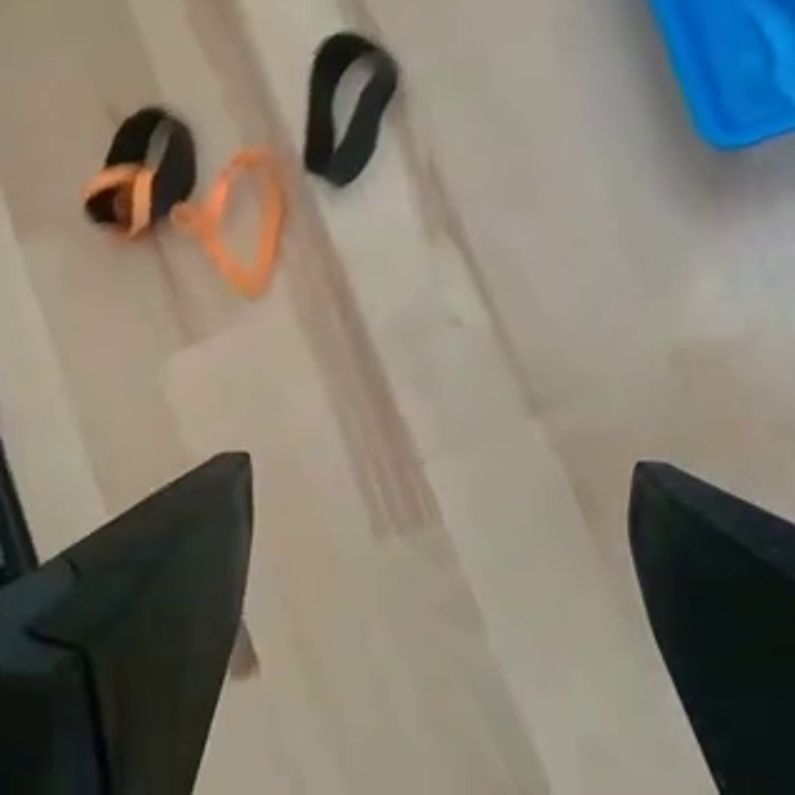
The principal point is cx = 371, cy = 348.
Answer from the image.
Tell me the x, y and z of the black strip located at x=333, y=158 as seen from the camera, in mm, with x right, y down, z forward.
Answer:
-14, -70, 293
